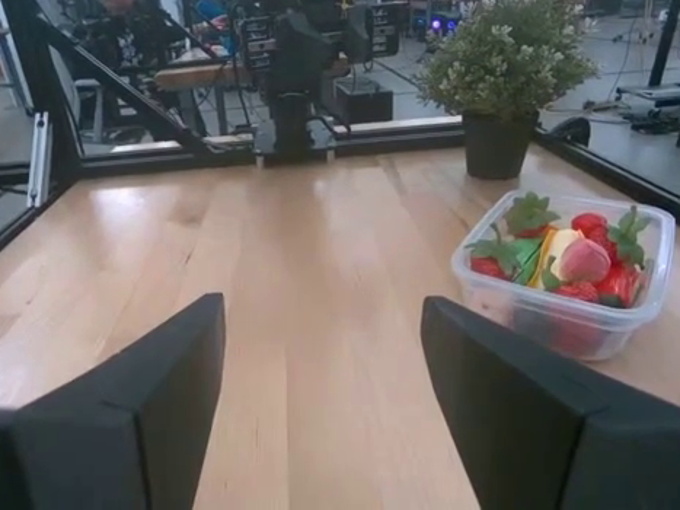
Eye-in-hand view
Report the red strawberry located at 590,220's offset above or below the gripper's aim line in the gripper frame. 5.9 cm down
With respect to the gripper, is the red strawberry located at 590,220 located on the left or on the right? right
